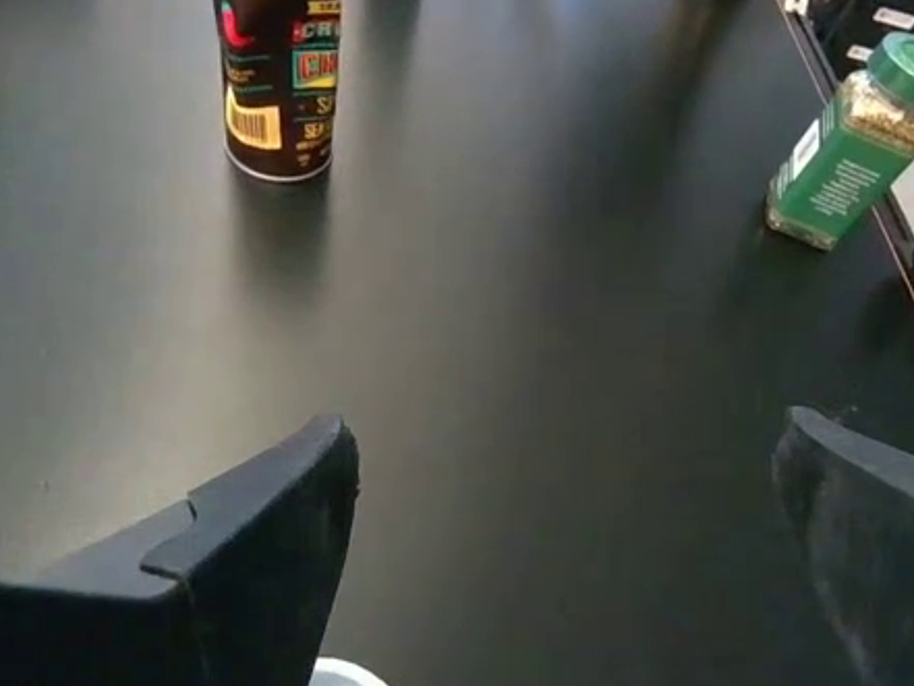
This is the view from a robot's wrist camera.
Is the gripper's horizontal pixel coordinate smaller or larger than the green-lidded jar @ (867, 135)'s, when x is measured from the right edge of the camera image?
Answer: larger
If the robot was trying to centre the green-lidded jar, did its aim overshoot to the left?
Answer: yes
